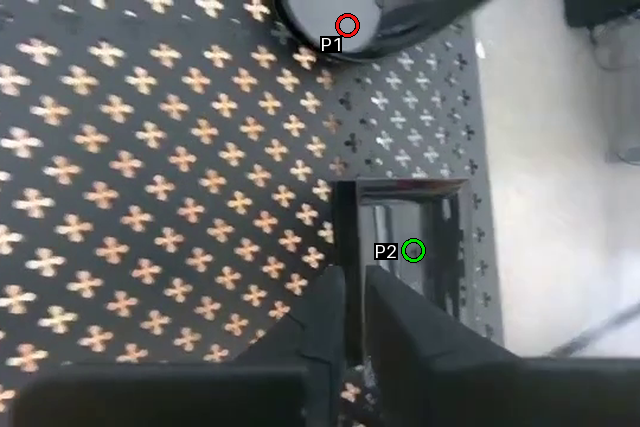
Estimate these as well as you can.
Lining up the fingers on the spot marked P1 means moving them 0.1 centimeters left and 7.2 centimeters up.
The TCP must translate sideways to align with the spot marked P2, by 2.8 centimeters right.
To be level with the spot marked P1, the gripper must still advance 6.1 centimeters.
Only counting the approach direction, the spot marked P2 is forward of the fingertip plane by 5.0 centimeters.
